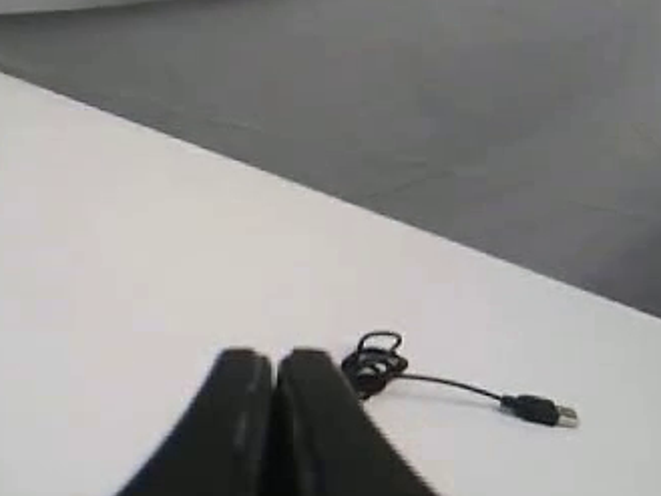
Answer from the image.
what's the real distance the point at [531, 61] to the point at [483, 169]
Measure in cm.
13.0 cm
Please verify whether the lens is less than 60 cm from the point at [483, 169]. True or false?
false
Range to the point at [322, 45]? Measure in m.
1.078 m
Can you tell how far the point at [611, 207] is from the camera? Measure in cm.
106.8 cm
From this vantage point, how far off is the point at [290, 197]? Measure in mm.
693 mm
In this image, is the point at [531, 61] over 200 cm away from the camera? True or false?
false
